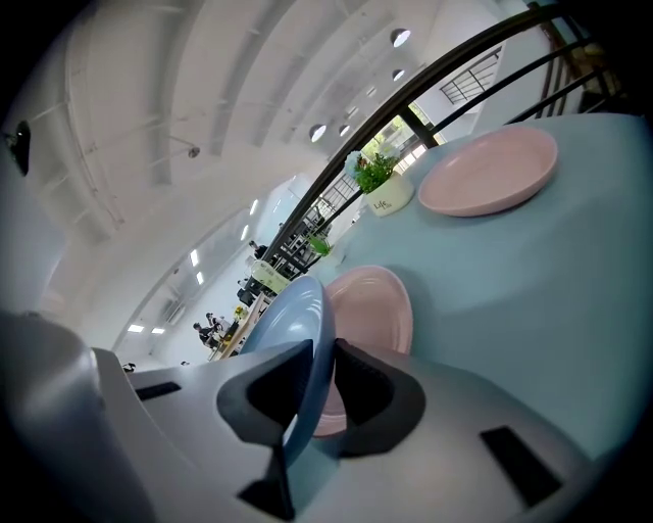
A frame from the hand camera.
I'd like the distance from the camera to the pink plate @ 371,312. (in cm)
20.9 centimetres
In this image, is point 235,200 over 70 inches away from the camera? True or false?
true
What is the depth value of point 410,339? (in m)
0.120 metres
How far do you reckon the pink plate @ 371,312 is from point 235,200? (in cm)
366.0 centimetres
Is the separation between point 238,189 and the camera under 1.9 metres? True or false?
false
